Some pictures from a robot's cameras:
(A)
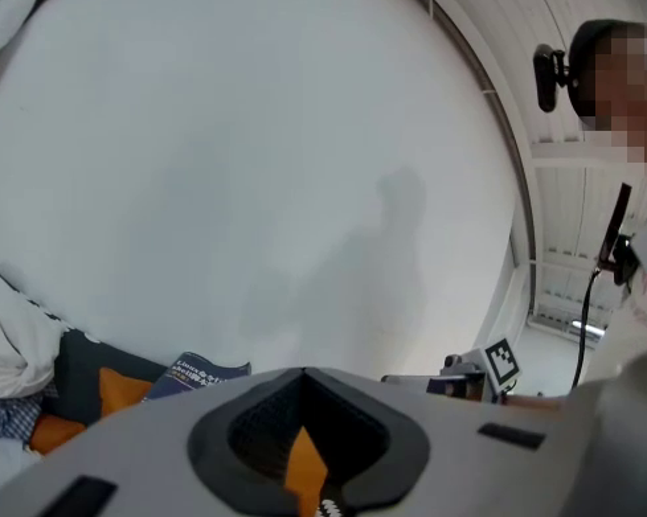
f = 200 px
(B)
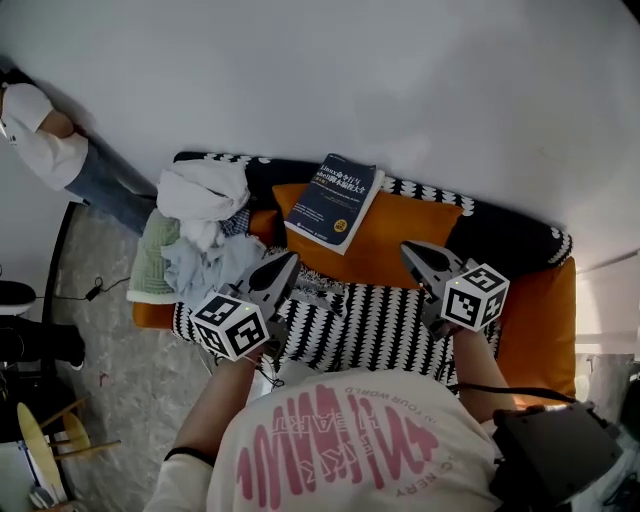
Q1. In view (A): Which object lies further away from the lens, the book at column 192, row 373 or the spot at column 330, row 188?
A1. The spot at column 330, row 188.

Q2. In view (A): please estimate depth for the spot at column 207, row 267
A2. 37.3 cm.

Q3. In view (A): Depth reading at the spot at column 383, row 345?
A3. 69.2 cm.

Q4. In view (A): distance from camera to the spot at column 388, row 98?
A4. 57.9 cm.

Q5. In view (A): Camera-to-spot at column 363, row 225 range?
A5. 57.3 cm.

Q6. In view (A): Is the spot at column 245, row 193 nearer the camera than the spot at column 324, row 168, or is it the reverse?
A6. The spot at column 245, row 193.

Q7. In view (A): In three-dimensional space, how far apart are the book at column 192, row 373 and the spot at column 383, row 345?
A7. 62.3 cm.

